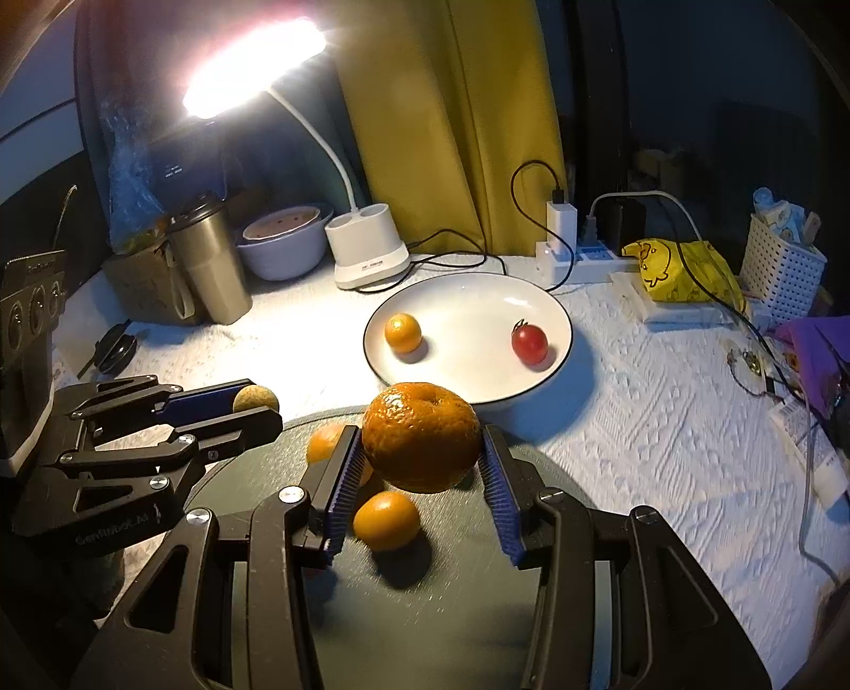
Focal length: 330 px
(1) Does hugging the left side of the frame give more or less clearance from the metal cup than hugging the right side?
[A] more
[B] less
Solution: B
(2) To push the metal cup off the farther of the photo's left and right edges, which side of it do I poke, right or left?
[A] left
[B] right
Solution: A
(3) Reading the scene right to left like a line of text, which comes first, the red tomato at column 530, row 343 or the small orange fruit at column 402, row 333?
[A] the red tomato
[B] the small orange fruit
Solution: A
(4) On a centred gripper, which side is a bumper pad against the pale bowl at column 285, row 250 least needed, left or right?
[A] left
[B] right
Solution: B
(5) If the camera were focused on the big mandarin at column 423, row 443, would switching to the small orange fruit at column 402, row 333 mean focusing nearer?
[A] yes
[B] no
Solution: B
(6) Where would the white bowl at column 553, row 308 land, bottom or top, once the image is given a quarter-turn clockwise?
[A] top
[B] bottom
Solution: B
